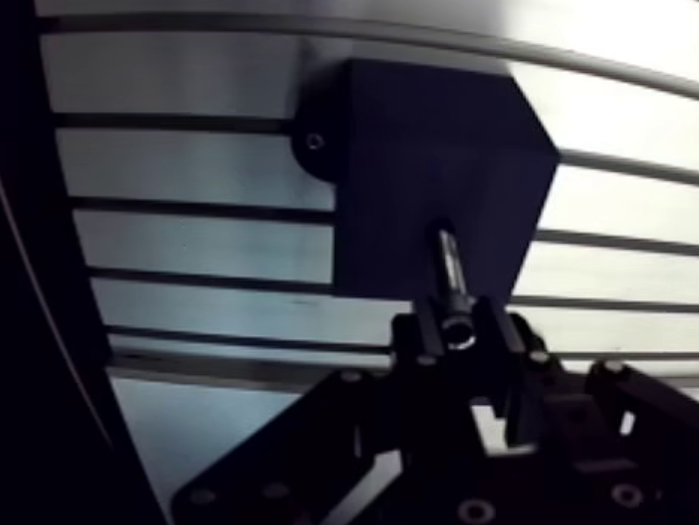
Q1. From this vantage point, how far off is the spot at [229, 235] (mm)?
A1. 297mm

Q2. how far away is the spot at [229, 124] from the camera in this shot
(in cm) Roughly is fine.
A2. 26cm

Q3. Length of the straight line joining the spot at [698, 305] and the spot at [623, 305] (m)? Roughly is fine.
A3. 0.07m

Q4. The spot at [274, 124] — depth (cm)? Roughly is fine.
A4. 26cm

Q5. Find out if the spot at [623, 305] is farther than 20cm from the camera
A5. Yes

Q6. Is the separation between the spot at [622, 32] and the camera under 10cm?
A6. No

